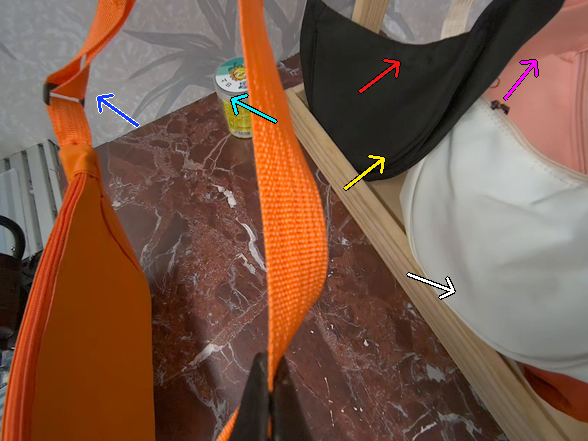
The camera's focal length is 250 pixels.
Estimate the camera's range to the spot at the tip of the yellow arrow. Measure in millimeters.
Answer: Approx. 324 mm.
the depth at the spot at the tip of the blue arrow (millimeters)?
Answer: Approx. 417 mm.
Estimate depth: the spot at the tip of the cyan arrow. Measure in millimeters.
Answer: Approx. 364 mm.
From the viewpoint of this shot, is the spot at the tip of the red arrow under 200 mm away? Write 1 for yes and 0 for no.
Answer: 0
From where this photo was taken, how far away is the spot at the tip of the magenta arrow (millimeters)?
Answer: Approx. 293 mm.
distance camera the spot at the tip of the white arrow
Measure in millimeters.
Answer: Approx. 258 mm.
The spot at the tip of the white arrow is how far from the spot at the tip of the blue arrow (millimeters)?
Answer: Approx. 602 mm.
